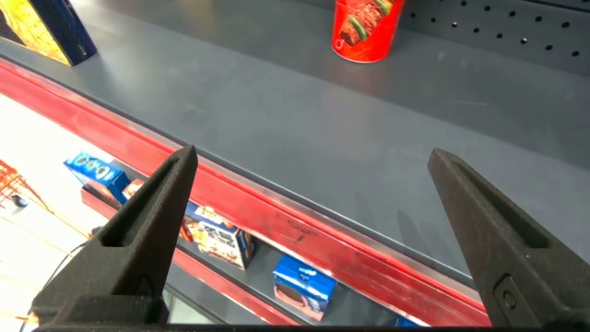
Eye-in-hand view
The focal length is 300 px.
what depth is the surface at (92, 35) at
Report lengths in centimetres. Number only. 37.9
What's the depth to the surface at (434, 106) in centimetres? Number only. 32.2
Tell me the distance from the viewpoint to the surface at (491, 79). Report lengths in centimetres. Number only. 34.8
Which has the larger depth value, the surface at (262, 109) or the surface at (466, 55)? surface at (466, 55)
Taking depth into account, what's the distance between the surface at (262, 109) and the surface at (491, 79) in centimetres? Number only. 27.1
